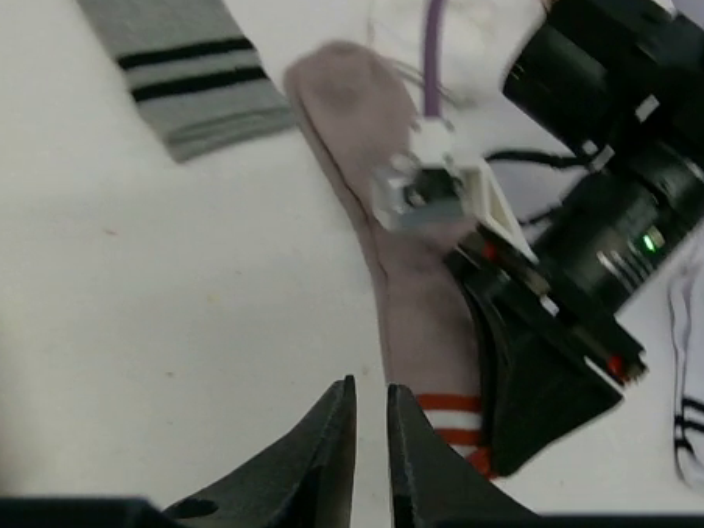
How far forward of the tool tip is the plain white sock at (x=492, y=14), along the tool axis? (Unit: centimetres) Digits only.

40.1

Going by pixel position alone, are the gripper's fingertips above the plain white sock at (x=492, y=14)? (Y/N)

N

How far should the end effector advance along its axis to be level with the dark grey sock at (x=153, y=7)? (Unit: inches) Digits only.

10.2

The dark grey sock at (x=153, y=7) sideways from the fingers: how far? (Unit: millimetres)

left: 129

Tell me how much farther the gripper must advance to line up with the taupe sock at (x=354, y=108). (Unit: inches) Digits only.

10.4

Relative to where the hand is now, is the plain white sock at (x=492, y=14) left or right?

right

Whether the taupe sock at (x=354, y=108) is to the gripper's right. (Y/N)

N

